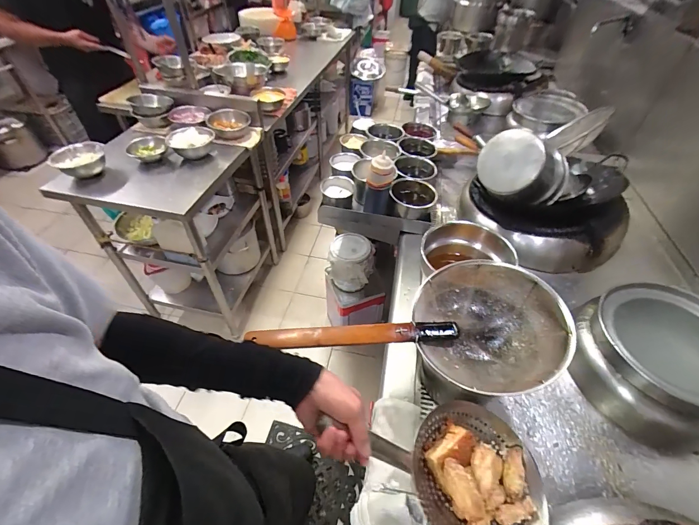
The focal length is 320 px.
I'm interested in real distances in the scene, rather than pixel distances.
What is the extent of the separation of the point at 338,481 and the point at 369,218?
1033mm

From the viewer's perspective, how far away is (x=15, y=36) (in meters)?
1.67

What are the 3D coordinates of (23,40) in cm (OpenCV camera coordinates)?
(-165.8, -112.7, 165.0)

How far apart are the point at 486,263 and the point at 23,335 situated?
0.73 metres

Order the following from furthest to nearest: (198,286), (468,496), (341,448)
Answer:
(198,286) → (468,496) → (341,448)

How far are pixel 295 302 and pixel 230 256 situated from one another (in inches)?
20.02

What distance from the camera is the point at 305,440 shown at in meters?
1.36

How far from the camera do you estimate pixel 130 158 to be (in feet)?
3.90

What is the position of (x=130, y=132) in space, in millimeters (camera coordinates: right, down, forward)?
(-940, -559, 1393)

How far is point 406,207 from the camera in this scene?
1.02m

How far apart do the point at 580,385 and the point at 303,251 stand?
1653 millimetres

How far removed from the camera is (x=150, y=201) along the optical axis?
1174 millimetres

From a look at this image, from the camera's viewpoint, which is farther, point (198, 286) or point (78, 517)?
point (198, 286)

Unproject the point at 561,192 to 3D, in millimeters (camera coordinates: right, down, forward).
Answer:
(660, -218, 1008)

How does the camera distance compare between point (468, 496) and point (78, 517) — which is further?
point (468, 496)

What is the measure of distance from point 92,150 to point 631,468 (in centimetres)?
176.5

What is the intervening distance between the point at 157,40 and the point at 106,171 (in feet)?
3.13

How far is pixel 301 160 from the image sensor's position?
240.6 cm

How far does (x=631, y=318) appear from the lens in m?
0.78

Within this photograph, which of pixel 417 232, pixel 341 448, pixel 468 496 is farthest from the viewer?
pixel 417 232

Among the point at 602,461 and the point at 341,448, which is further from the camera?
the point at 602,461

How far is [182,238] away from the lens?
1252 mm

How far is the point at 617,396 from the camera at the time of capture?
29.66 inches
